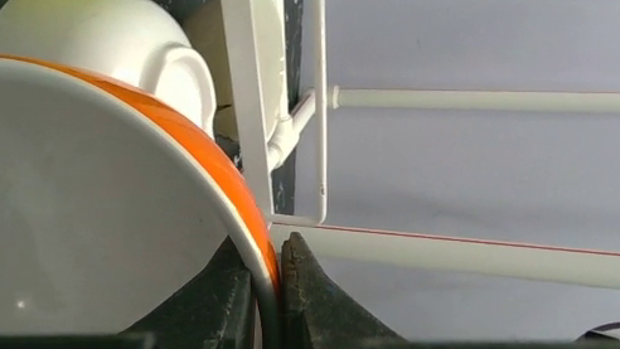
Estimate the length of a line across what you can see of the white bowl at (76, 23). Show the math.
True size ≈ 8.0 cm
Edges: (5, 5), (211, 77)
Apparent size = √((211 - 5)² + (77 - 5)²) = 218 px
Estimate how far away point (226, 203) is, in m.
0.105
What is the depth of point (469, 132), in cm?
74.3
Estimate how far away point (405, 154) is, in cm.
77.2
